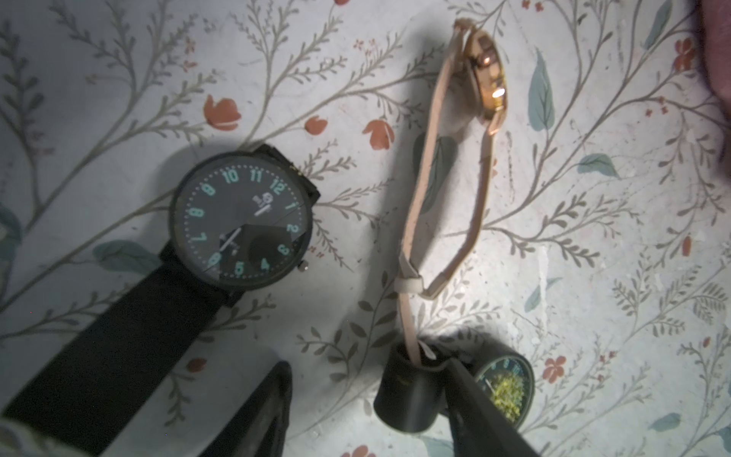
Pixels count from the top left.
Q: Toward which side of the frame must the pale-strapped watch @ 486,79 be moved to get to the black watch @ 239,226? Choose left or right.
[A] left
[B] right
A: A
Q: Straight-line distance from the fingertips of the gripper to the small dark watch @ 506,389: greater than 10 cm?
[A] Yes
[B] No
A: B
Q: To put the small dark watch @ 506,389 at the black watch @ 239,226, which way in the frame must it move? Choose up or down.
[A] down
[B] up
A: B
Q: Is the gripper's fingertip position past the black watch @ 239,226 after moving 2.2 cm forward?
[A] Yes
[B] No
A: A
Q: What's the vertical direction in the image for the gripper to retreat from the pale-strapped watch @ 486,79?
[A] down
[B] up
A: A
